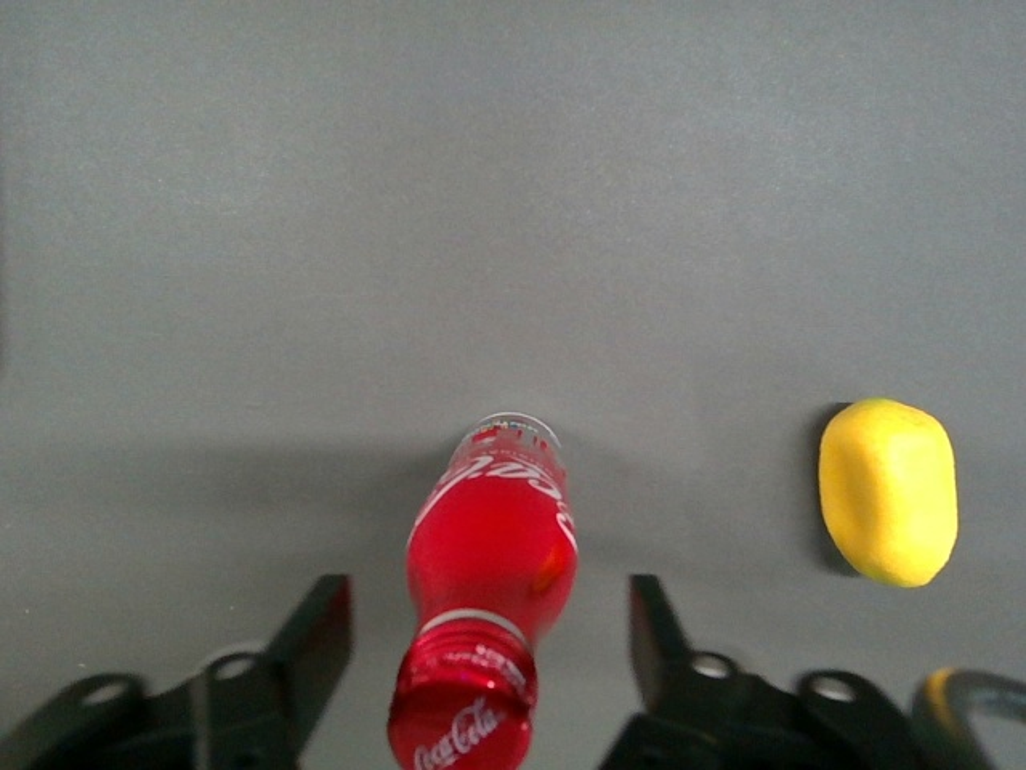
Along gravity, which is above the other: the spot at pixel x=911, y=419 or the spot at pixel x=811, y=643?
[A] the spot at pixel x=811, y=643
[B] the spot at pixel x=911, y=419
B

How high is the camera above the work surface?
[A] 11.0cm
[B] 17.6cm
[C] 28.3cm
C

